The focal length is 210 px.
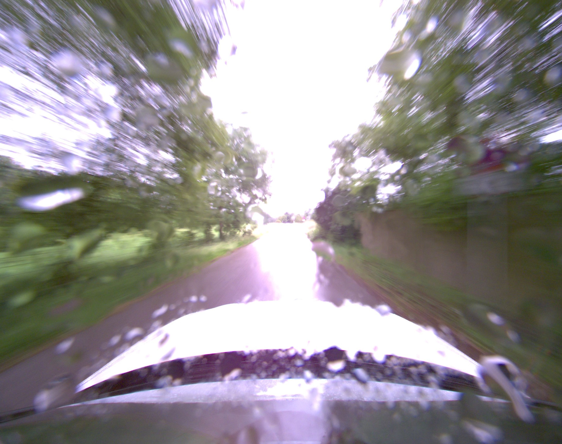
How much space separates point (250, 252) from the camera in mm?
11261

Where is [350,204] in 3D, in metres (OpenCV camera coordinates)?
(4.13, -1.01, 13.16)

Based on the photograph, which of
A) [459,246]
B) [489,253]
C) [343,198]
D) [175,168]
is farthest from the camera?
[343,198]

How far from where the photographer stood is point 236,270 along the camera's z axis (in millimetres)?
7003

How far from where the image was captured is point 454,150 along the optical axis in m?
5.49

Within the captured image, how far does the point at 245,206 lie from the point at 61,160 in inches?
570

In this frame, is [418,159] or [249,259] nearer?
[418,159]

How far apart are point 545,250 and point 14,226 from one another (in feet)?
37.9

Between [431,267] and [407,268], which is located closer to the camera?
[431,267]

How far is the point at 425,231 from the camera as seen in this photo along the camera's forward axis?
581 centimetres

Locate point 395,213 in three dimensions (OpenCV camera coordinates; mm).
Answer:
(3929, -274, 7469)

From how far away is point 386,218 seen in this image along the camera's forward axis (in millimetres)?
8201

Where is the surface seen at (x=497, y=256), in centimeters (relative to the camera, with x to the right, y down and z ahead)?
(378, 63, 374)

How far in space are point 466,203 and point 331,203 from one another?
9805mm

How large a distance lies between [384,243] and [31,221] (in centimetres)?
1235

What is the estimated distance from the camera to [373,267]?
6.30 metres

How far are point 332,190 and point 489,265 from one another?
34.2ft

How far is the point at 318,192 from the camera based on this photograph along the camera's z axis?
43.1ft

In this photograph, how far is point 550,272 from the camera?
3.02 m

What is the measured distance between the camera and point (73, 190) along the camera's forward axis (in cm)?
686

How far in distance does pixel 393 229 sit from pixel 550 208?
490 centimetres

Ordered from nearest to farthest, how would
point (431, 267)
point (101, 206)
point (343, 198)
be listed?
point (431, 267), point (101, 206), point (343, 198)

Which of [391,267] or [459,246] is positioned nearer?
[459,246]
